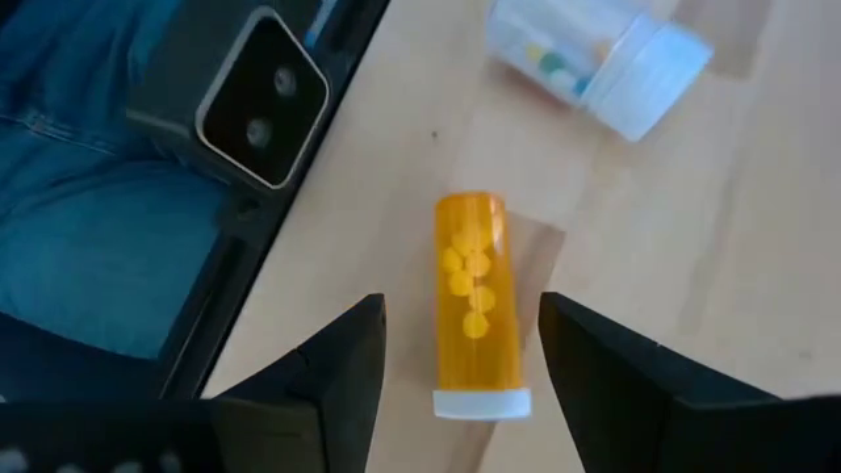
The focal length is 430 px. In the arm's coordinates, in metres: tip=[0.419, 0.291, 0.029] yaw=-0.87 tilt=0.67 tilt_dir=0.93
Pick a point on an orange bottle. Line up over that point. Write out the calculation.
Orange bottle: pixel (482, 393)
Spot straight below the gripper: (474, 315)
Gap right in the picture ≈ 0.002 m
Gap up in the picture ≈ -0.021 m
Picture right, in the arm's axes = (cos(yaw), sin(yaw)) = (cos(-0.87), sin(-0.87)) = (0.645, -0.764)
Picture up, in the arm's axes = (-sin(yaw), cos(yaw)) = (0.764, 0.645)
Move = gap right * picture right + gap up * picture up = 0.002 * (0.645, -0.764) + (-0.021) * (0.764, 0.645) = (-0.015, -0.015) m
Target = tip + move = (0.419, 0.291) + (-0.015, -0.015) = (0.404, 0.276) m
Distance to move = sqrt((-0.015)^2 + (-0.015)^2) = 0.021 m
Lined up before moving (within 0.02 m)? 0.021 >= 0.02, so no
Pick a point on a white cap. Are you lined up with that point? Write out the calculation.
White cap: pixel (460, 405)
Spot straight below the gripper: (474, 315)
Gap right in the picture ≈ -0.004 m
Gap up in the picture ≈ -0.024 m
Picture right, in the arm's axes = (cos(yaw), sin(yaw)) = (cos(-0.87), sin(-0.87)) = (0.645, -0.764)
Picture up, in the arm's axes = (-sin(yaw), cos(yaw)) = (0.764, 0.645)
Move = gap right * picture right + gap up * picture up = -0.004 * (0.645, -0.764) + (-0.024) * (0.764, 0.645) = (-0.021, -0.012) m
Target = tip + move = (0.419, 0.291) + (-0.021, -0.012) = (0.398, 0.279) m
Distance to move = sqrt((-0.021)^2 + (-0.012)^2) = 0.024 m
Lined up (within 0.02 m)? 0.024 >= 0.02, so no
